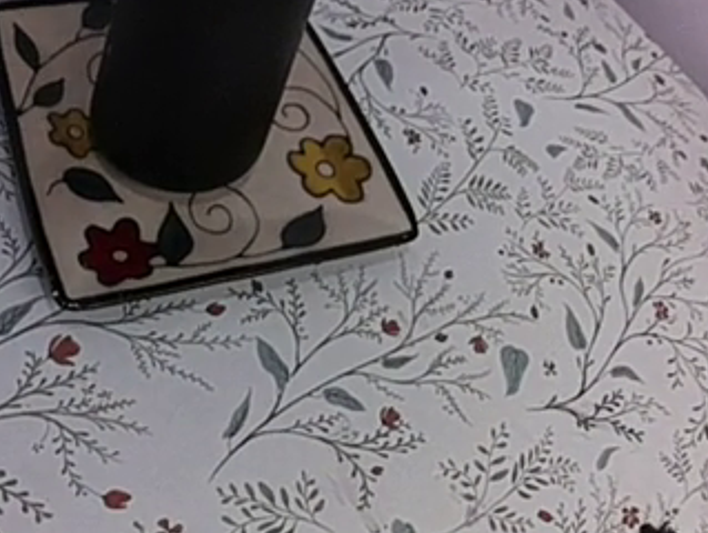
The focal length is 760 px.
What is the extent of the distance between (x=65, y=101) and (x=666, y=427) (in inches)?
16.37

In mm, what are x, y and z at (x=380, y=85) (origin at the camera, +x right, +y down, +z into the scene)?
(19, -126, 518)

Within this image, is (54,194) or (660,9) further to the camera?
(660,9)

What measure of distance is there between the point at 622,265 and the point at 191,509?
34.6 centimetres

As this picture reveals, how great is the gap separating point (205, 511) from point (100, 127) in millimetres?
198

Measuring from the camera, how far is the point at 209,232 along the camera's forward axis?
1.265 feet

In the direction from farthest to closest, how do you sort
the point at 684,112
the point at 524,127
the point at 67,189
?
the point at 684,112, the point at 524,127, the point at 67,189

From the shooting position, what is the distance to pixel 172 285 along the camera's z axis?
0.35m

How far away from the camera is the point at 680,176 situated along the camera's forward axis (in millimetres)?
610

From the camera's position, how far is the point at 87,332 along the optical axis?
343 millimetres

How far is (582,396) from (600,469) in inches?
1.84

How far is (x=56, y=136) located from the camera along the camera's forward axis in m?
0.38

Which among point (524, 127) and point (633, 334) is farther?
point (524, 127)

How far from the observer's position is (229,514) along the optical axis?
32.6 cm

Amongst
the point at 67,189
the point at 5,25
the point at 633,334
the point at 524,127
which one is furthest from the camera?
the point at 524,127

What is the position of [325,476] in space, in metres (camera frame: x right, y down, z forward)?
(-0.013, 0.101, 0.354)

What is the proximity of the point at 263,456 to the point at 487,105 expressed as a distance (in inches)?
12.84

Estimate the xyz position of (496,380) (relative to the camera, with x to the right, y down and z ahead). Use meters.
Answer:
(0.080, 0.065, 0.422)

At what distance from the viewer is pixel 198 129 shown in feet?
1.16

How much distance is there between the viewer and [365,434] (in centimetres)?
37.3

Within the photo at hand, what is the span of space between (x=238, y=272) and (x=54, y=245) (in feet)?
0.30

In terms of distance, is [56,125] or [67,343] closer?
[67,343]

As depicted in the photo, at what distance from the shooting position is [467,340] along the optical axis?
43.0 cm
